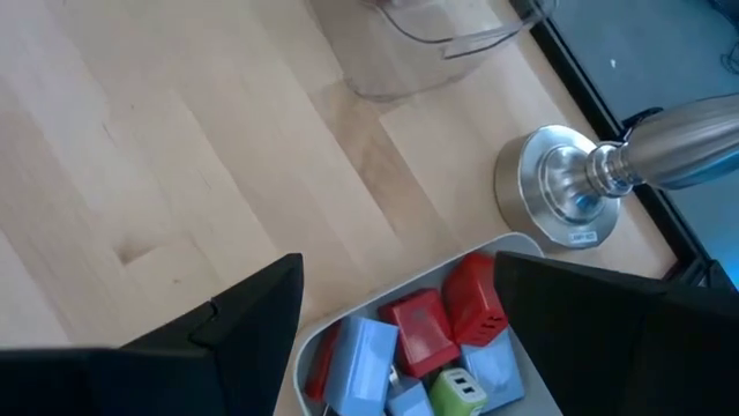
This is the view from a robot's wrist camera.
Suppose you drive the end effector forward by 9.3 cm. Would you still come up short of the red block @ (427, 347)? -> yes
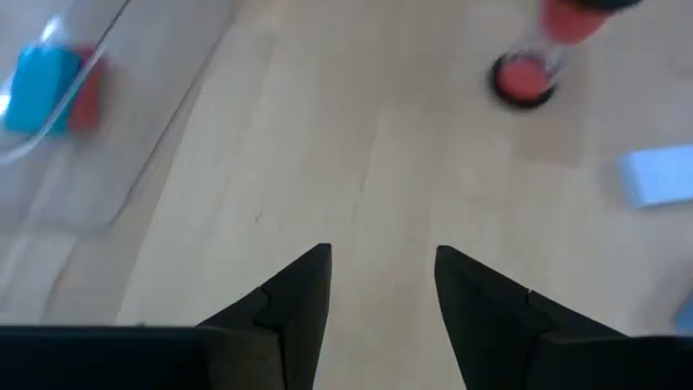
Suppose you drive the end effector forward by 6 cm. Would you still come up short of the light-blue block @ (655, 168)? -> yes
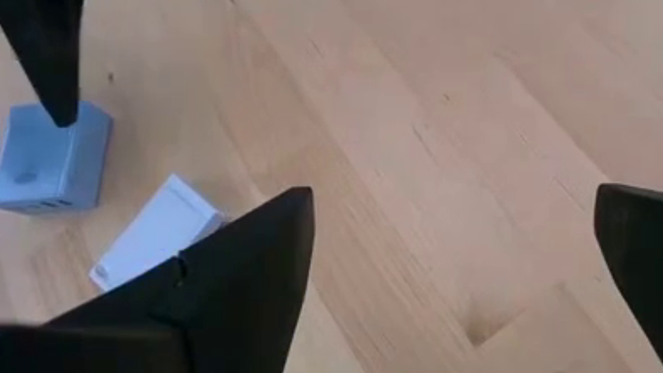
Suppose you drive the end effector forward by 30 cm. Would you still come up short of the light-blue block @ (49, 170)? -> no
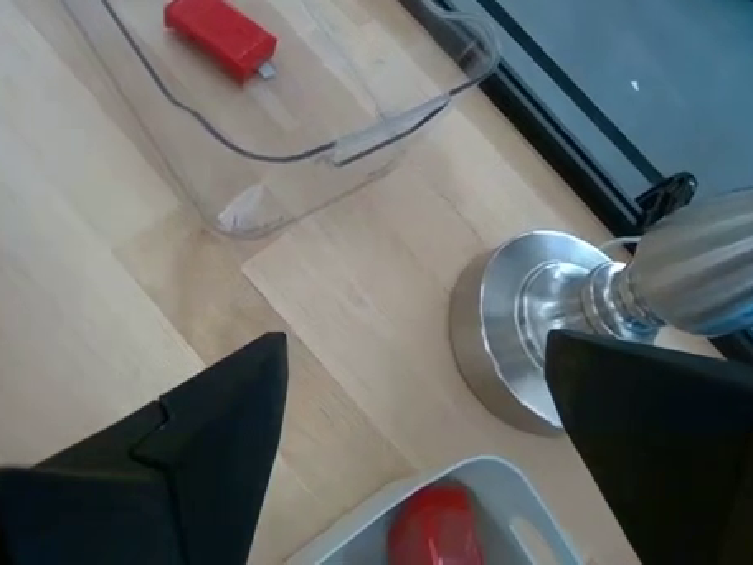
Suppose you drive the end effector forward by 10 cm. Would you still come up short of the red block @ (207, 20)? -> yes
